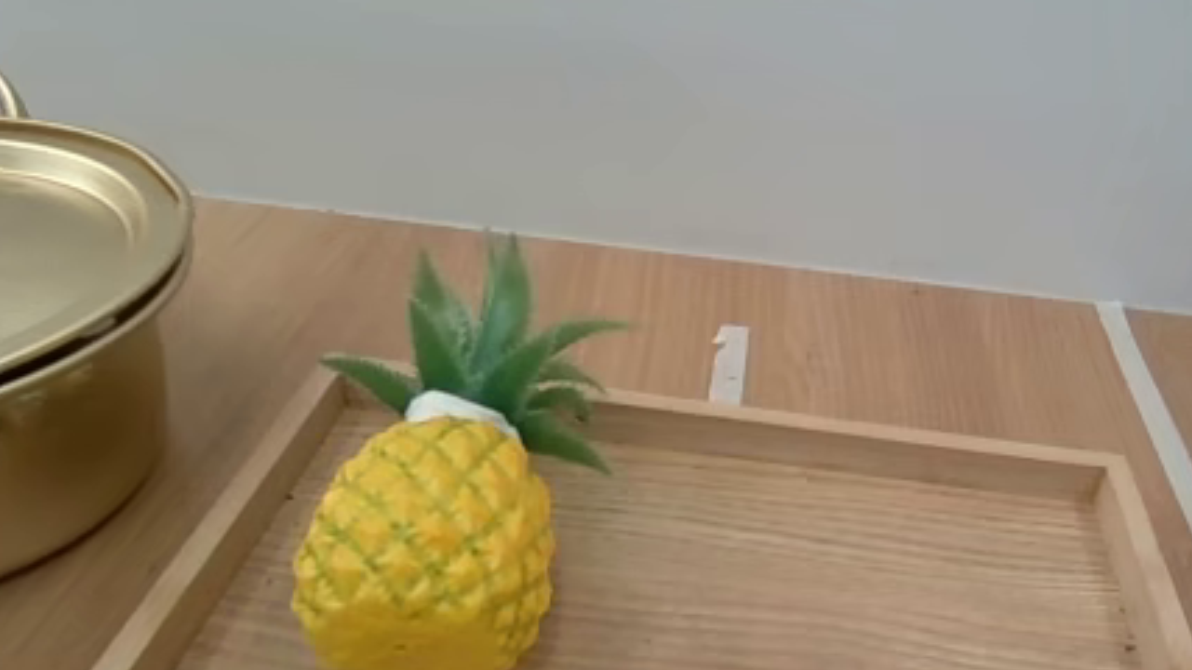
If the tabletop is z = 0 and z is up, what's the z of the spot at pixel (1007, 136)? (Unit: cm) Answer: 6.9
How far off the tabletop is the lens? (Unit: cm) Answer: 21.7
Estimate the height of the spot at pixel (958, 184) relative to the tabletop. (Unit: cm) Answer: 4.6
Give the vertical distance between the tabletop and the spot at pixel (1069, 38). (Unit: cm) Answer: 11.0
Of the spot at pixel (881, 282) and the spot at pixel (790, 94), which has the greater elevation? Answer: spot at pixel (790, 94)
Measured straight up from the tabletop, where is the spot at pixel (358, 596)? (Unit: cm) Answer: 5.2
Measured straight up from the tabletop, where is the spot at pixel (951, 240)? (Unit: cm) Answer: 2.1
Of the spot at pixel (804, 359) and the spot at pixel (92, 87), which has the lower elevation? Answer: spot at pixel (804, 359)
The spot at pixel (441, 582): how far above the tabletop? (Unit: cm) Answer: 5.6
